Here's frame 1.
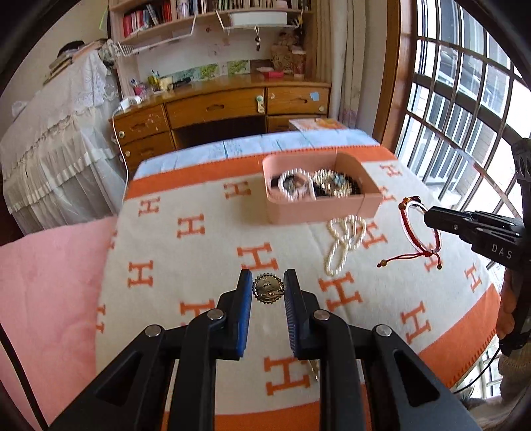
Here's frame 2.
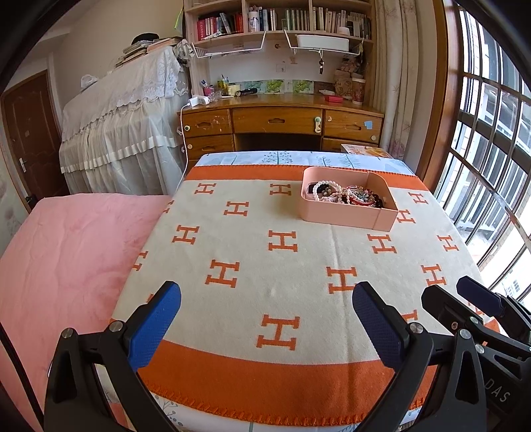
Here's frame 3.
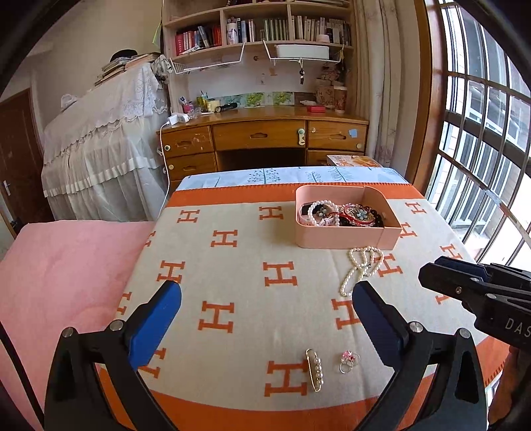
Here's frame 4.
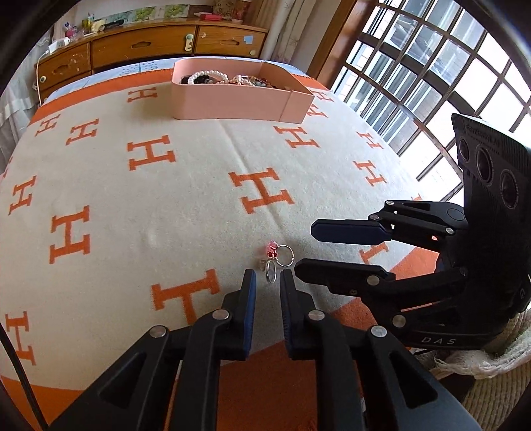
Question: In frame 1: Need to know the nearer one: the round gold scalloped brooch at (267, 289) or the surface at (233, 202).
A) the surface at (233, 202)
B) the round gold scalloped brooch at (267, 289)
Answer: B

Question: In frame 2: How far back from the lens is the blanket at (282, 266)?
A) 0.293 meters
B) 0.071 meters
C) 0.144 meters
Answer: A

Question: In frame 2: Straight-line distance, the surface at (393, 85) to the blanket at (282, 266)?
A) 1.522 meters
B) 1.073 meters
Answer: B

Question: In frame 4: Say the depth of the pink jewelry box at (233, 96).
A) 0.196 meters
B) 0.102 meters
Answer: A

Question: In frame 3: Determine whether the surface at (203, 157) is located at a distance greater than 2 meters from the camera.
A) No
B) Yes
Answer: A

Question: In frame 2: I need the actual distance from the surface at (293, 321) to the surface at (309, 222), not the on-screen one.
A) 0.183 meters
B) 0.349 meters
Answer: A

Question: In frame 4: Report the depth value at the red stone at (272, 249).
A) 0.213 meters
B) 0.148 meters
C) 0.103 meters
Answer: B

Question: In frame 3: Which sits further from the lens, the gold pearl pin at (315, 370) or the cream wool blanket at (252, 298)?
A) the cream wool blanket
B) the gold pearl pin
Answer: A

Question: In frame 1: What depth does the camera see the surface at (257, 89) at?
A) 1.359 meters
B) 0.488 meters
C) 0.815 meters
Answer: C

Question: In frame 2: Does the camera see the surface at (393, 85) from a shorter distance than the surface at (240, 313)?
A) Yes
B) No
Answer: B

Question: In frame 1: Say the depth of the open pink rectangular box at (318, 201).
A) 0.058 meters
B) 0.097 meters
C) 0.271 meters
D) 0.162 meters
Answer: C

